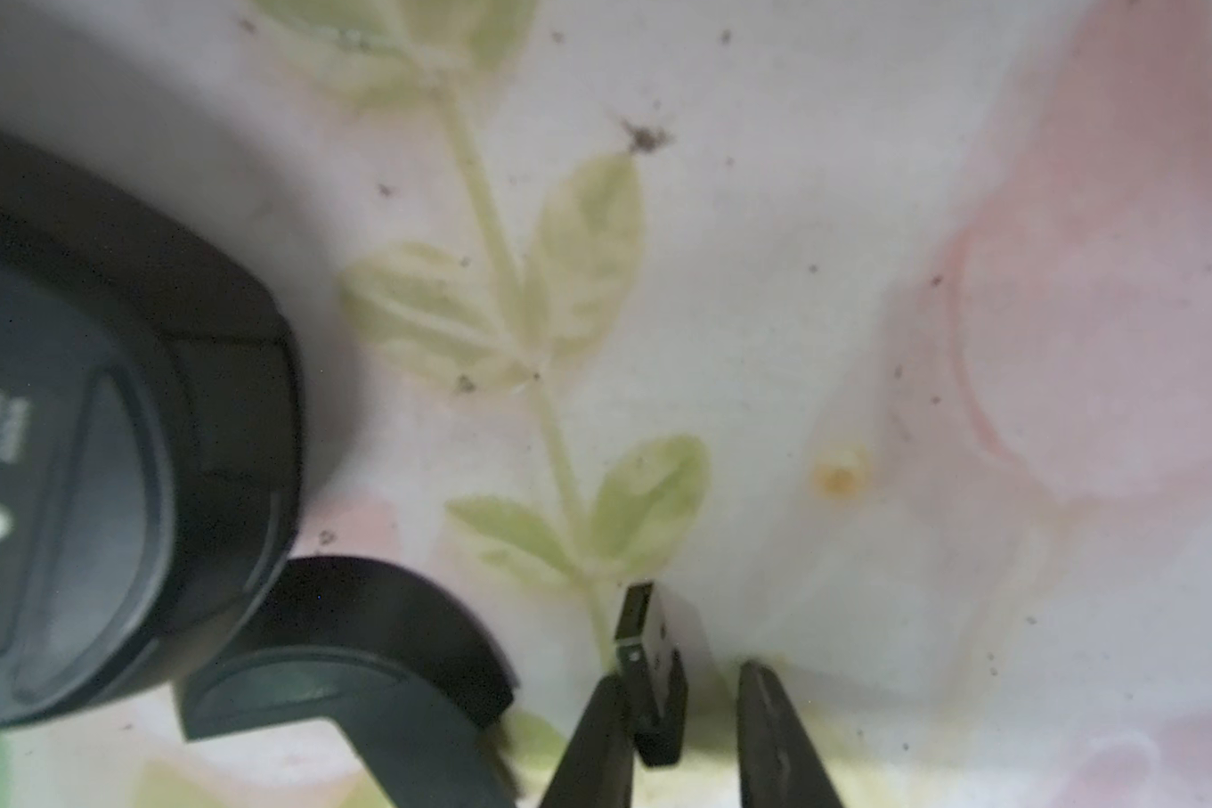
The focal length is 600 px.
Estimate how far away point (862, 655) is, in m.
0.094
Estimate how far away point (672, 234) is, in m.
0.074
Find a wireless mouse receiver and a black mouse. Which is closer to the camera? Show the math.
Wireless mouse receiver: pixel (651, 660), depth ≈ 8.7 cm
Black mouse: pixel (18, 445), depth ≈ 5.8 cm
Comparison: 5.8 < 8.7
Closer to the camera: black mouse
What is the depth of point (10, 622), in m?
0.061
